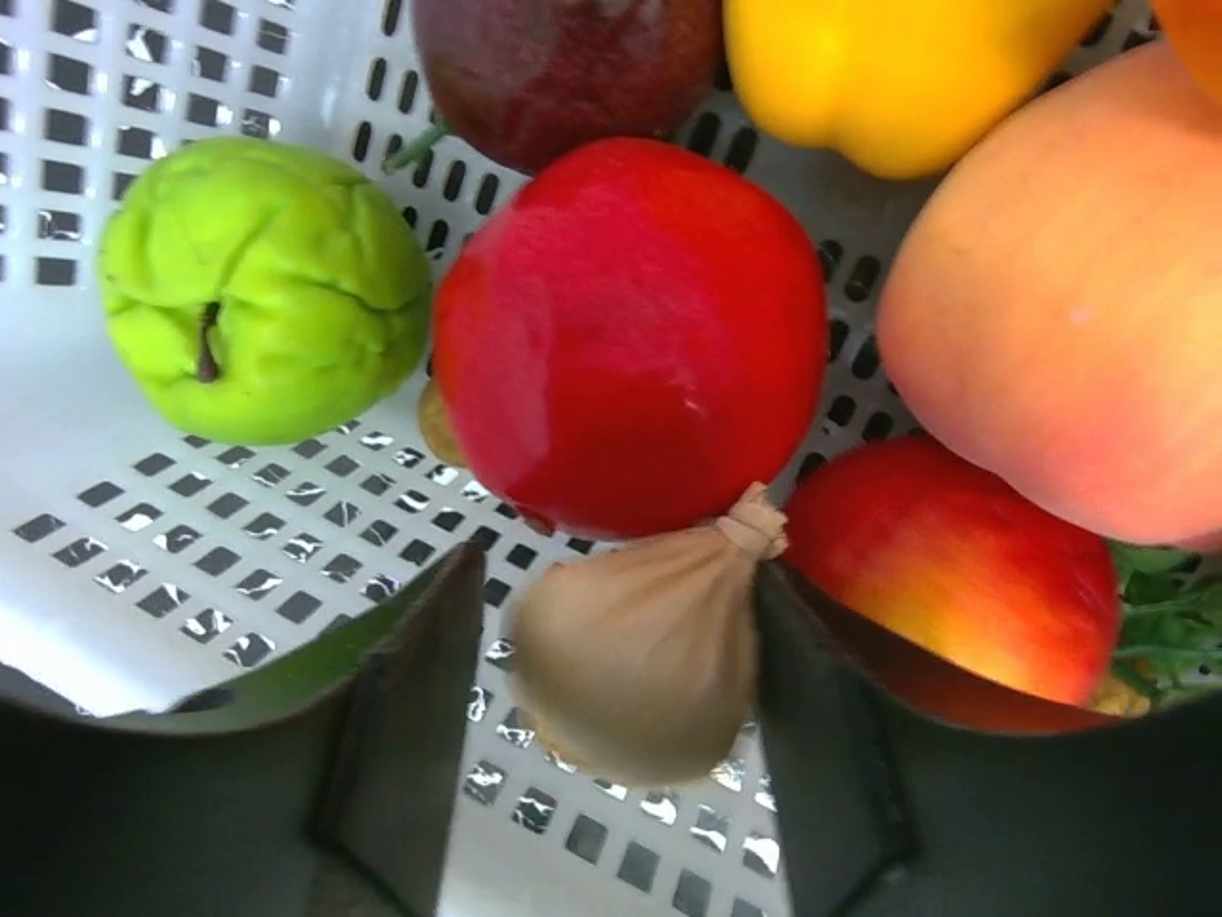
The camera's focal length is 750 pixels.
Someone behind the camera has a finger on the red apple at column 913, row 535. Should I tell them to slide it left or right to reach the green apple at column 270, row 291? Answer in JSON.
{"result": "left"}

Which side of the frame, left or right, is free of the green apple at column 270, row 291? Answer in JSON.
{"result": "right"}

